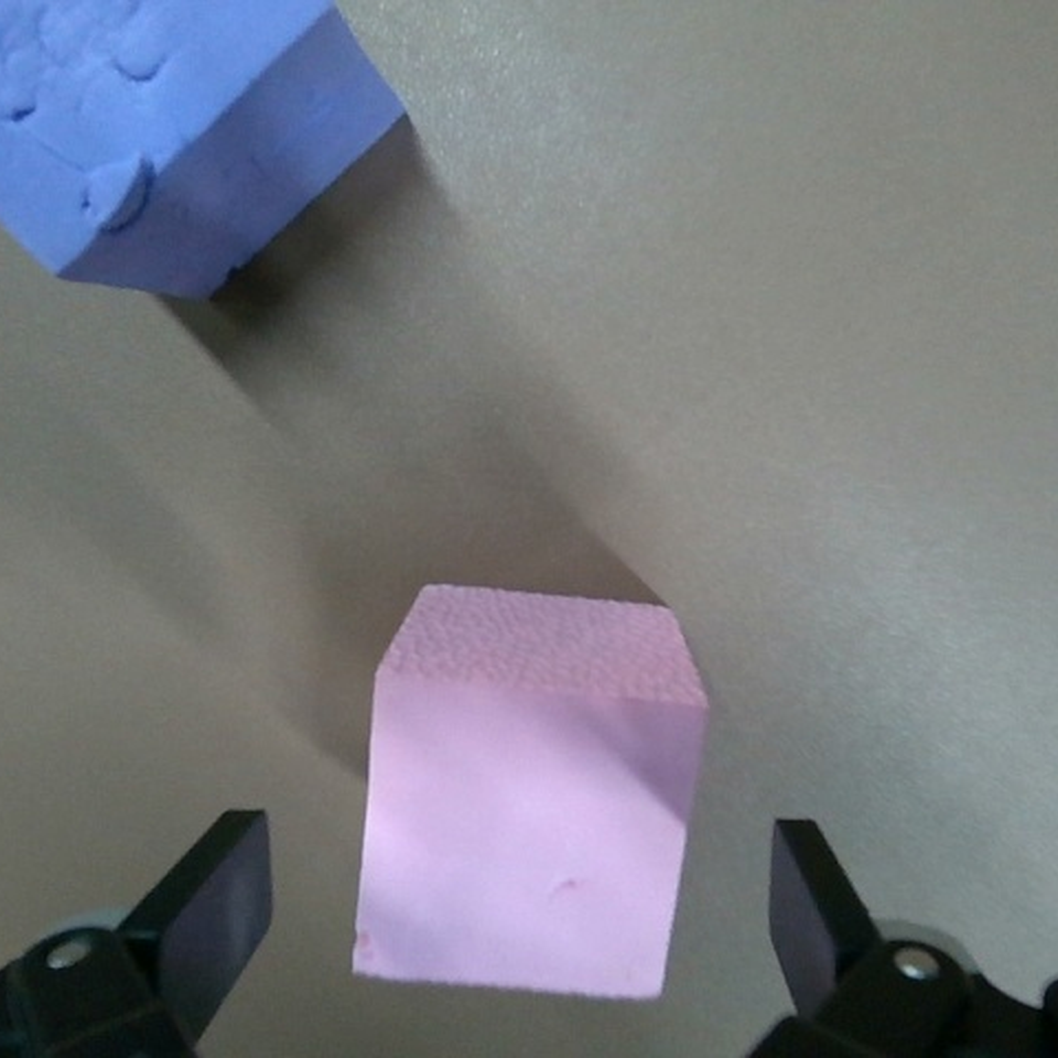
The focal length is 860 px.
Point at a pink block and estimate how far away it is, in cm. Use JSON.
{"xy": [536, 717], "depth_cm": 15.1}
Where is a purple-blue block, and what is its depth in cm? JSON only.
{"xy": [144, 137], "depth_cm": 12.8}
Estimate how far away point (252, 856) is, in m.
0.144
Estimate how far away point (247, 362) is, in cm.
19.5
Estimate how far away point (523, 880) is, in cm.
15.9
